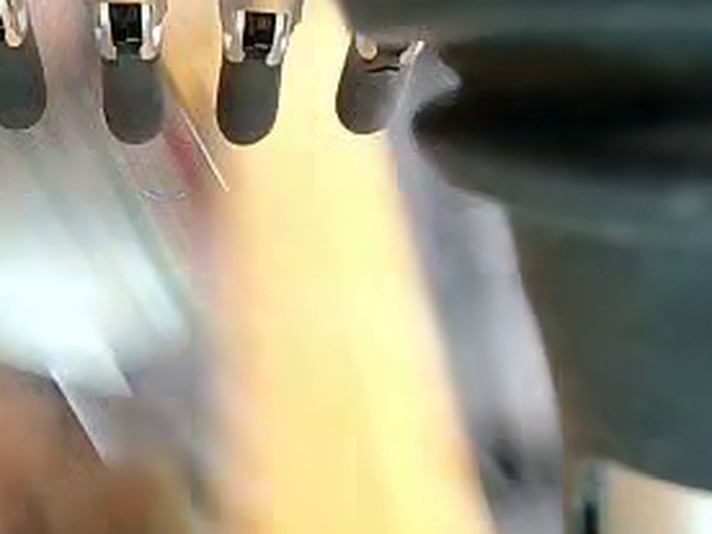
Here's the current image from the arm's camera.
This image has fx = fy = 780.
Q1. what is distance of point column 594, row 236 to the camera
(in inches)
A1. Estimated at 2.4 in.

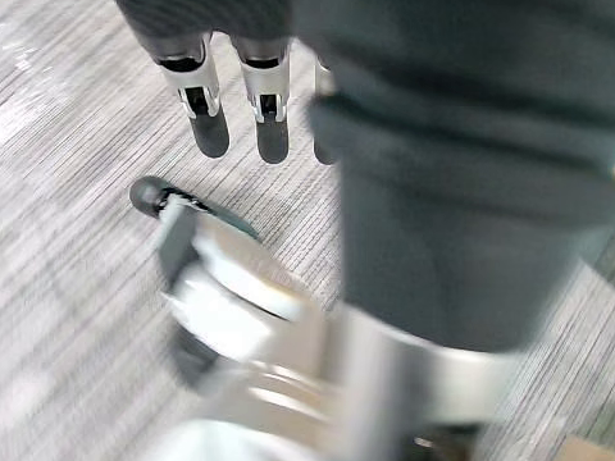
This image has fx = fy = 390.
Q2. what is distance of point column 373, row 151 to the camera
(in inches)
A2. Estimated at 3.4 in.

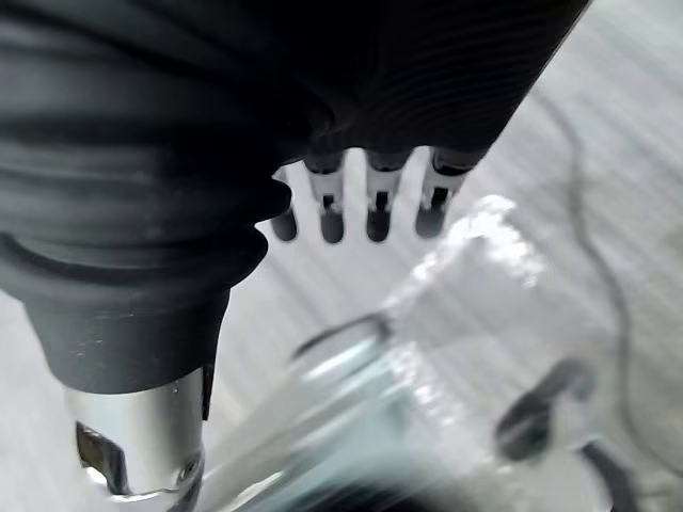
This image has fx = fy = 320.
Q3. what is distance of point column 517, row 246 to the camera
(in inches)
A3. Estimated at 23.1 in.

